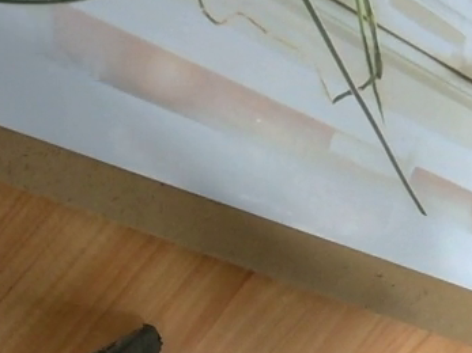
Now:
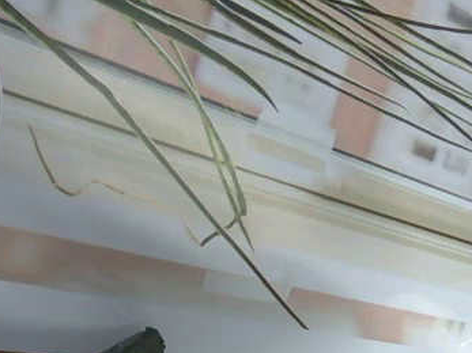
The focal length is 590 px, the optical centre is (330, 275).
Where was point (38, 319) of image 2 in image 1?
[171, 147]
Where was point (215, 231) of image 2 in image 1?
[348, 90]
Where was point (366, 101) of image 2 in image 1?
out of view
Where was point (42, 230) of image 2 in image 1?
[186, 55]
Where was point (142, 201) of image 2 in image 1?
[282, 43]
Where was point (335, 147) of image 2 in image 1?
out of view
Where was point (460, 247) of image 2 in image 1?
out of view
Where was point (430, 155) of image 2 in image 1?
out of view
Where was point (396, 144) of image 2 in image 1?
out of view
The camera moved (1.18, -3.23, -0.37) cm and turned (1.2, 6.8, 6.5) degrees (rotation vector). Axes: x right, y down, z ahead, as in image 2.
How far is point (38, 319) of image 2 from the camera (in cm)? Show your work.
Same point in image 1: (171, 147)
Lens distortion: small
Corrected for the turn = (171, 147) rotated by (-1.2, -6.8, -6.5) degrees = (80, 178)
Parallax in y = 178 − 319 = -141 px
Pixels from centre = 178 − 275 = -97 px
Depth = (focal length × move down − pixels from centre × move ahead) ÷ parallax = (590 × (-3.23) − (-97) × (-0.37)) ÷ (-141) = (-1905.7 − 35.89) ÷ (-141) = -1941.59 ÷ (-141) = 13.8 cm
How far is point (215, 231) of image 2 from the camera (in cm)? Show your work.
Same point in image 1: (348, 90)
Lens distortion: small
Corrected for the turn = (348, 90) rotated by (-1.2, -6.8, -6.5) degrees = (258, 106)
Parallax in y = 106 − 231 = -125 px
Pixels from centre = 106 − 275 = -169 px
Depth = (focal length × move down − pixels from centre × move ahead) ÷ parallax = (590 × (-3.23) − (-169) × (-0.37)) ÷ (-125) = (-1905.7 − 62.53) ÷ (-125) = -1968.23 ÷ (-125) = 15.7 cm
